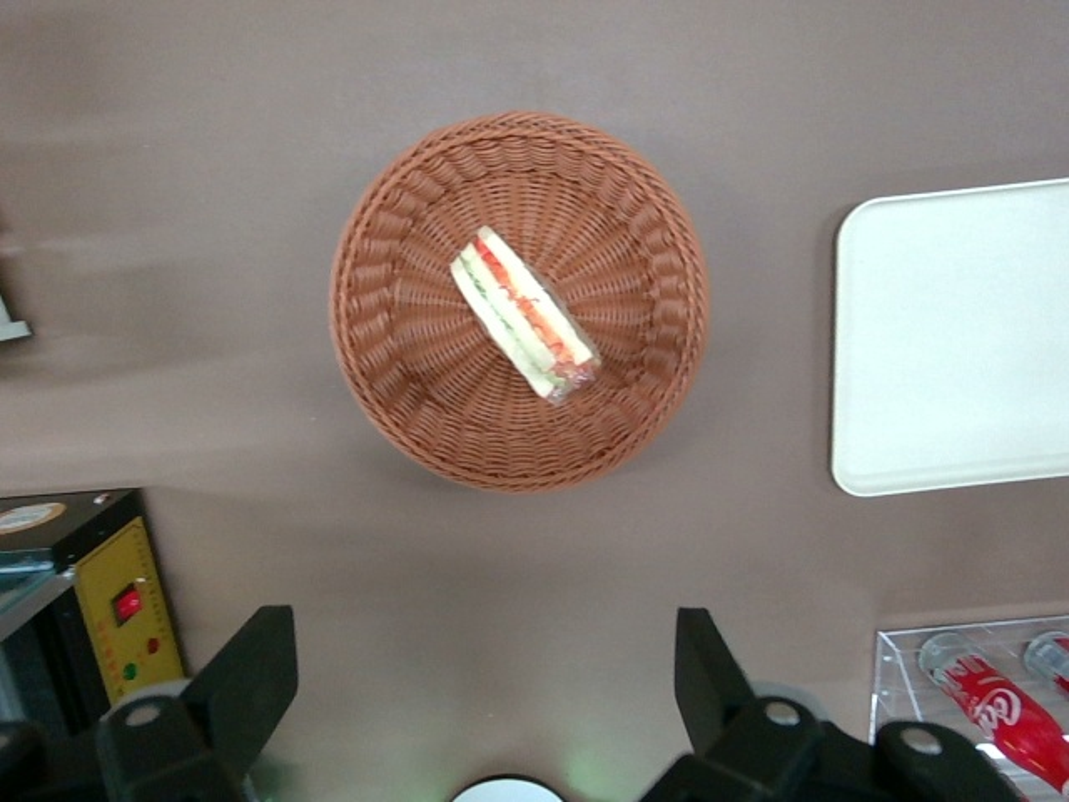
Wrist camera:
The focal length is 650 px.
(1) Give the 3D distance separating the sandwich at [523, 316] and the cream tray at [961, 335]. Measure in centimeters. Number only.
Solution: 39.6
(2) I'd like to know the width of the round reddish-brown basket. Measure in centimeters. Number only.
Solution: 29.1
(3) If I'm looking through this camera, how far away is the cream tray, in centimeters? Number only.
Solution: 56.6
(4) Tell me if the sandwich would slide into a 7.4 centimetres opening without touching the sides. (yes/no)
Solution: yes
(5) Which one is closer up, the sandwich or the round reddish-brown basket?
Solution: sandwich
